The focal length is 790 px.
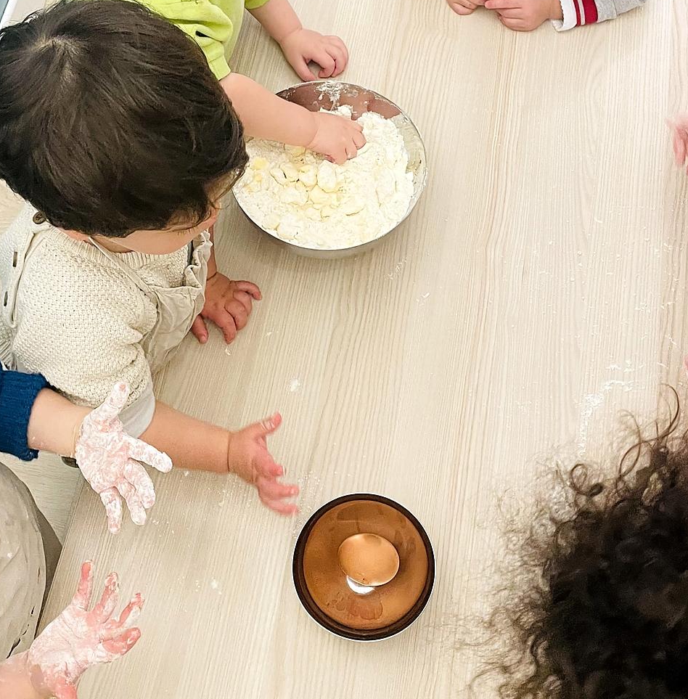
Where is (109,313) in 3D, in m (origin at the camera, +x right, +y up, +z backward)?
(-0.23, 0.04, -0.78)

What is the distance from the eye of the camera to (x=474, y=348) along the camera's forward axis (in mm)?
841

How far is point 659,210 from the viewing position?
0.91 meters

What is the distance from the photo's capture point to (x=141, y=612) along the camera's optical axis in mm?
719

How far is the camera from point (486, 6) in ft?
3.33

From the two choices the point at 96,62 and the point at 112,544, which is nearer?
the point at 96,62

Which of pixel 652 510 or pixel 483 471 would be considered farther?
pixel 483 471

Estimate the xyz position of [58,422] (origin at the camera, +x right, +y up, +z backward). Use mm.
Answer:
(-276, -71, -751)

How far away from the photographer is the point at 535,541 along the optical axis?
729 millimetres

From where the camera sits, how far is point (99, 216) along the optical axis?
653 millimetres

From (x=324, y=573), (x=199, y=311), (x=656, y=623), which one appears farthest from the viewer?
(x=199, y=311)

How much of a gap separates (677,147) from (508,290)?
0.90 ft

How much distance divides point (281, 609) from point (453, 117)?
609 millimetres

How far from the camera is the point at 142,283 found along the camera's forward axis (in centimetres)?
81

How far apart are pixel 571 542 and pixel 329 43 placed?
26.3 inches

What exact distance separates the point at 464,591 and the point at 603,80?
0.64 metres

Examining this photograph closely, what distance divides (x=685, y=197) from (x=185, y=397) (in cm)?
61

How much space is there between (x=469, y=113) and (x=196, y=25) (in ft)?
1.11

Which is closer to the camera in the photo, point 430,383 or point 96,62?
point 96,62

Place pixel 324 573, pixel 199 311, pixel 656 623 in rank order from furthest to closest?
pixel 199 311, pixel 324 573, pixel 656 623

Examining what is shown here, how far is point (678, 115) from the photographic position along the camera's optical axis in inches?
37.3

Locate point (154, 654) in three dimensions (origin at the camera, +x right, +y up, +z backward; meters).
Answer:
(-0.17, -0.28, -0.70)

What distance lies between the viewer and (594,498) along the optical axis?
0.71m
